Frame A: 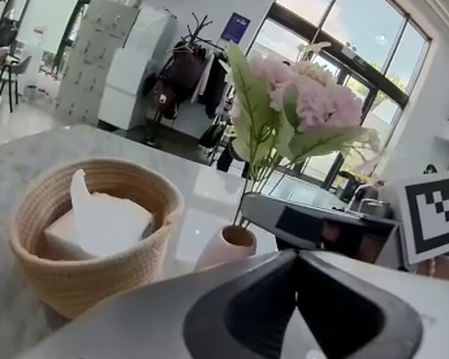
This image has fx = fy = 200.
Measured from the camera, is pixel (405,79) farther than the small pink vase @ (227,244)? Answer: Yes
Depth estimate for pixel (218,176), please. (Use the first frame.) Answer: About 0.64 meters
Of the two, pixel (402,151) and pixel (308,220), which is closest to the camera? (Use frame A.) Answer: Pixel (308,220)
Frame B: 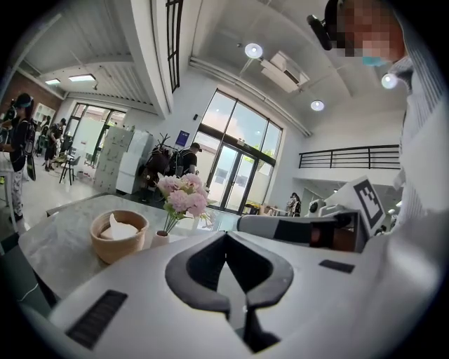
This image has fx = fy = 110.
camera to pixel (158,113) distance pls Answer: About 2.61 meters
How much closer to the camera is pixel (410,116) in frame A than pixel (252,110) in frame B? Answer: 1.32 meters
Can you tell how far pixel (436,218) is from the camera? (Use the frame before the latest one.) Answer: About 0.10 meters
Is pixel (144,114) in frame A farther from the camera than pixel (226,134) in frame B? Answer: No
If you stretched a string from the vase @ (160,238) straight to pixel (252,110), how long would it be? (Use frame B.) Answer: About 5.23 meters
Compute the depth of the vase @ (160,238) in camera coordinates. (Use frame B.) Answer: About 0.23 meters
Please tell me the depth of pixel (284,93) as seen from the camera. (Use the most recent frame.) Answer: About 3.76 meters
